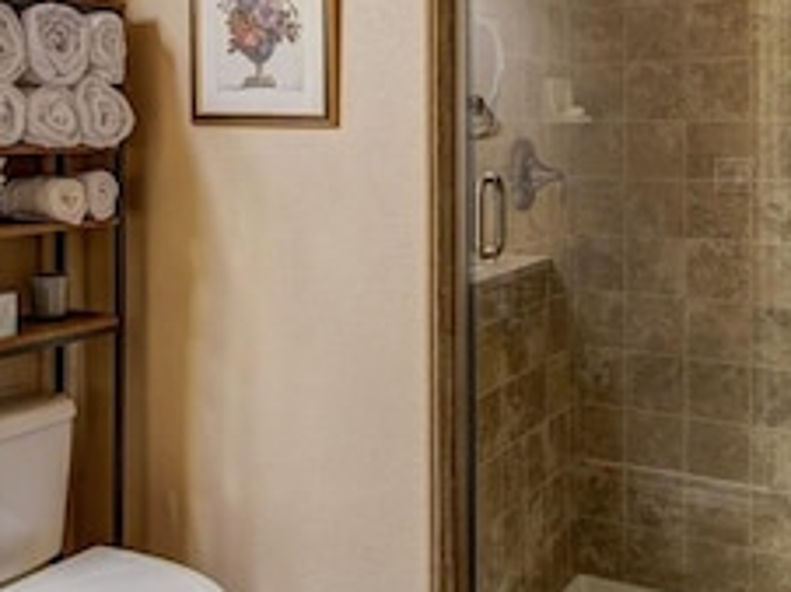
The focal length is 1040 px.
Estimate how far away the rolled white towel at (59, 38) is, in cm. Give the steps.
Endpoints: (55, 2), (55, 85)
True span ≈ 18.3 cm
Apparent span = 85 - 2 = 83 px
Distance from the camera = focal length × true span / apparent span = 1040 × 18.3 / 83 = 229.3 cm
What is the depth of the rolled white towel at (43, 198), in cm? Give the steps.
Endpoints: (0, 195), (88, 203)
True span ≈ 20.1 cm
Apparent span = √((88 - 0)² + (203 - 195)²) = 88 px
Distance from the camera = focal length × true span / apparent span = 1040 × 20.1 / 88 = 237.5 cm
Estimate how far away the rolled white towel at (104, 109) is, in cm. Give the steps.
Endpoints: (102, 80), (102, 149)
True span ≈ 15.9 cm
Apparent span = 149 - 80 = 69 px
Distance from the camera = focal length × true span / apparent span = 1040 × 15.9 / 69 = 239.7 cm
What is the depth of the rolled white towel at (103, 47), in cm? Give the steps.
Endpoints: (106, 10), (110, 85)
True span ≈ 17.8 cm
Apparent span = √((110 - 106)² + (85 - 10)²) = 75 px
Distance from the camera = focal length × true span / apparent span = 1040 × 17.8 / 75 = 246.8 cm
